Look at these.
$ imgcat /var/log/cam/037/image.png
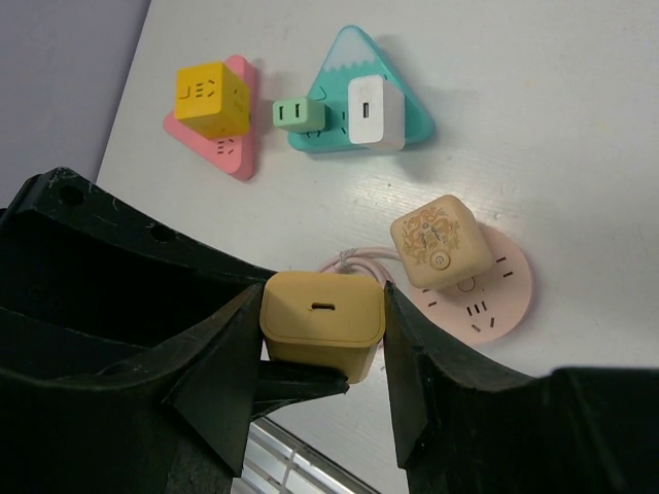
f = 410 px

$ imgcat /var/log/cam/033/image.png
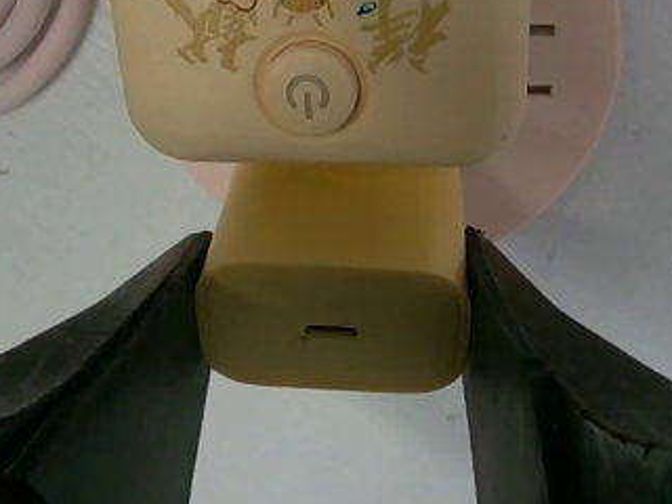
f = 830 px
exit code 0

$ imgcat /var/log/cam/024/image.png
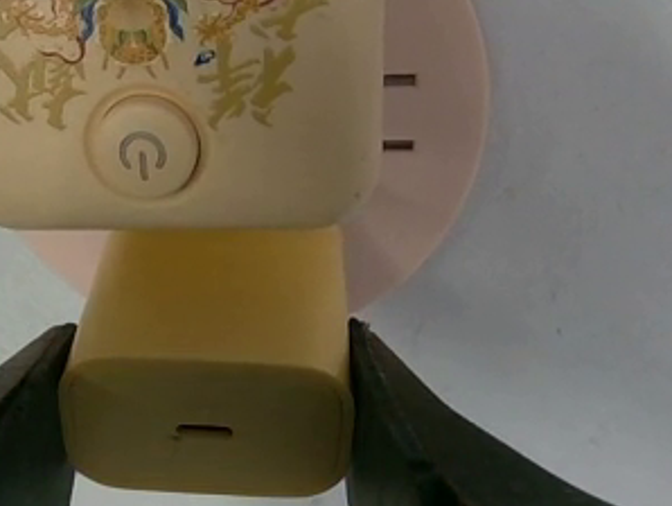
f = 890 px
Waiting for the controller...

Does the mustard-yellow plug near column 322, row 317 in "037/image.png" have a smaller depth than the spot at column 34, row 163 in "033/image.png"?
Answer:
yes
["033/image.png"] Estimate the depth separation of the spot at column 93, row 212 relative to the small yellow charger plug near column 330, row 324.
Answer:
approximately 10.4 cm
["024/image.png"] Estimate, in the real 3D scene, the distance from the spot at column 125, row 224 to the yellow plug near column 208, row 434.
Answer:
approximately 3.4 cm
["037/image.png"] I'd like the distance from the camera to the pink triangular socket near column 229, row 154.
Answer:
approximately 47.6 cm
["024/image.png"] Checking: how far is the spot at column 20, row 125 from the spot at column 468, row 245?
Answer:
approximately 12.6 cm
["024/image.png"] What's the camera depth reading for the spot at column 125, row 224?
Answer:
approximately 11.3 cm
